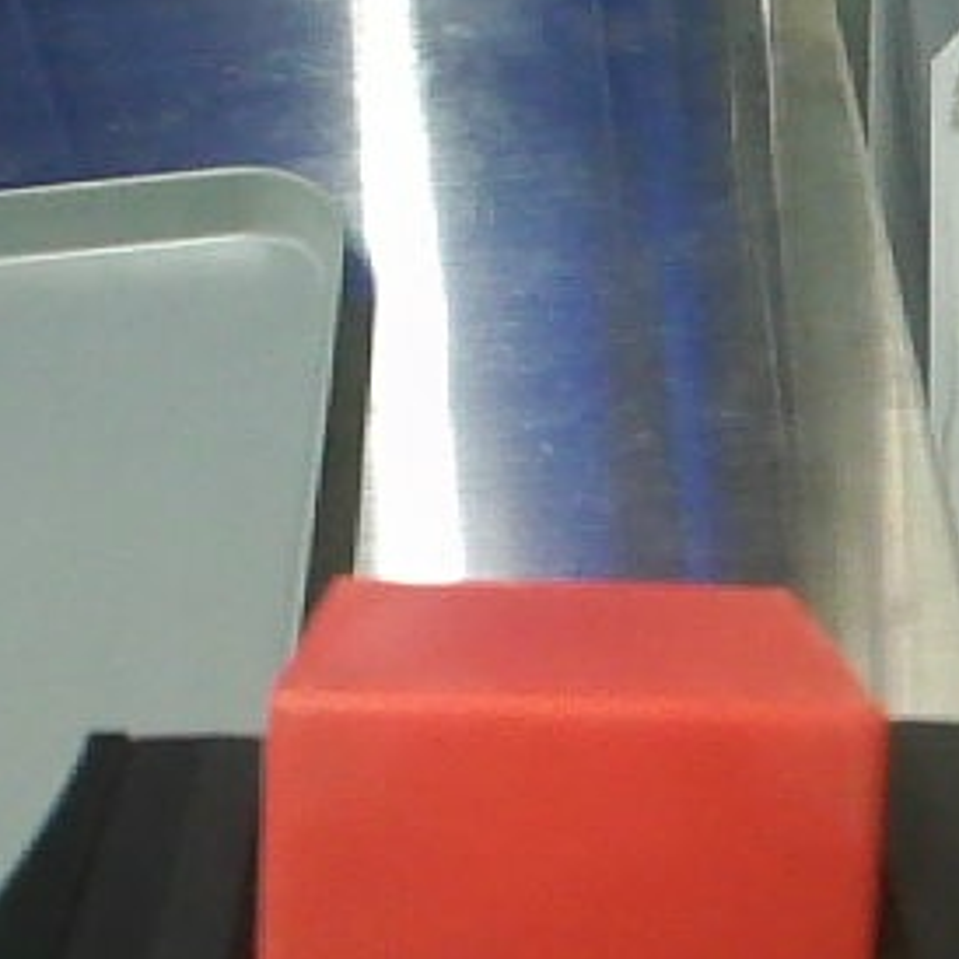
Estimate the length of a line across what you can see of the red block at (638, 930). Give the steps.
Real size ~ 3.3 cm
Edges: (260, 926), (873, 933)
Apparent size = sqrt((873 - 260)**2 + (933 - 926)**2) = 613 px
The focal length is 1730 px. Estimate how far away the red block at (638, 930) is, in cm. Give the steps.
Depth = focal length * real size / apparent size = 1730 * 3.3 / 613 = 9.3 cm
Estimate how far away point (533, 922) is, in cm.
9.4
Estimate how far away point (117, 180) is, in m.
0.481
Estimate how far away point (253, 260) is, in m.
0.442
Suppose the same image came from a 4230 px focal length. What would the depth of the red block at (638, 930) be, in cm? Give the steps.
Depth = focal length * real size / apparent size = 4230 * 3.3 / 613 = 22.8 cm
